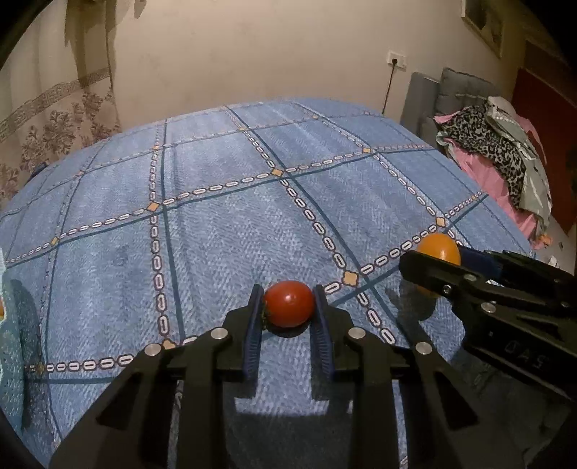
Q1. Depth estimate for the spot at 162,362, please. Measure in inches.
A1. 2.4 in

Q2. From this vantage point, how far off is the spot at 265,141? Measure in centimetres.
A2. 26.3 cm

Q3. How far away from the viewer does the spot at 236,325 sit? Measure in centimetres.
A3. 8.6 cm

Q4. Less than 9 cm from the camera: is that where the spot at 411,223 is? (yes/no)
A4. No

